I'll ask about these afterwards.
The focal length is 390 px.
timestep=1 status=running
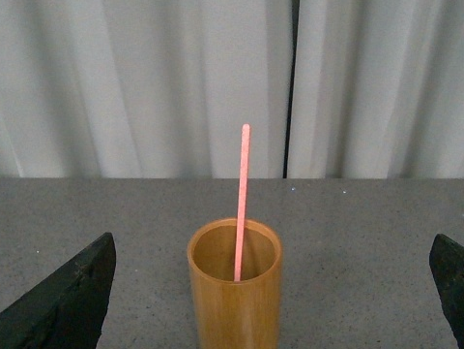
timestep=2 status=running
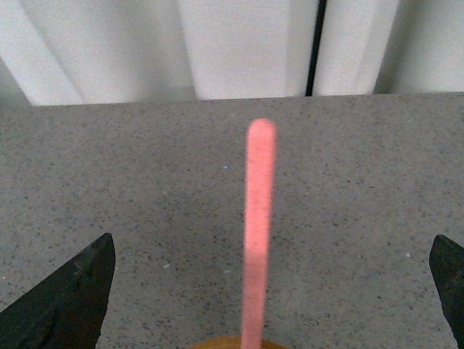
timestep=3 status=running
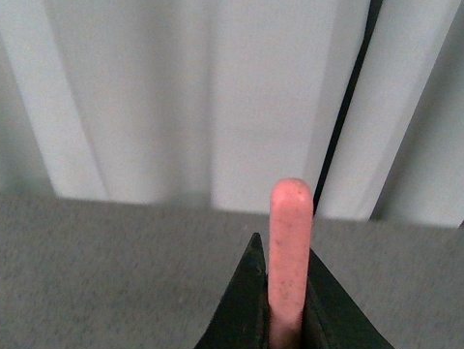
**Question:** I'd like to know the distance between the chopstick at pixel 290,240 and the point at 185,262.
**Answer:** 329 mm

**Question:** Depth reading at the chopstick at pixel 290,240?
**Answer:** 75 mm

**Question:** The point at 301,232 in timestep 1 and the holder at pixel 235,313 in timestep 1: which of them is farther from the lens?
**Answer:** the point at 301,232 in timestep 1

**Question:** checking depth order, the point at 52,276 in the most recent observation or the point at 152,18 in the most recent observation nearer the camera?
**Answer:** the point at 152,18 in the most recent observation

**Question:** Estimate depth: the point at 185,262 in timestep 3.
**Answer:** 389 mm

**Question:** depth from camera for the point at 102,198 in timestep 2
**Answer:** 337 mm

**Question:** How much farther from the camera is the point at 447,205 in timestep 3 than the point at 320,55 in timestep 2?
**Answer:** 61 mm

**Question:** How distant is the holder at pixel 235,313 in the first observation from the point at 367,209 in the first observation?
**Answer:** 335 mm

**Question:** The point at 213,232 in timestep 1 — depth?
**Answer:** 350 mm

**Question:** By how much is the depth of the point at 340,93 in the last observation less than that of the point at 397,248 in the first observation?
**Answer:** 156 mm

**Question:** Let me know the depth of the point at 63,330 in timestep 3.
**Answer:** 334 mm

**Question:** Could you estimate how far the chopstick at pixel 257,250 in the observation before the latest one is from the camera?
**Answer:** 112 mm

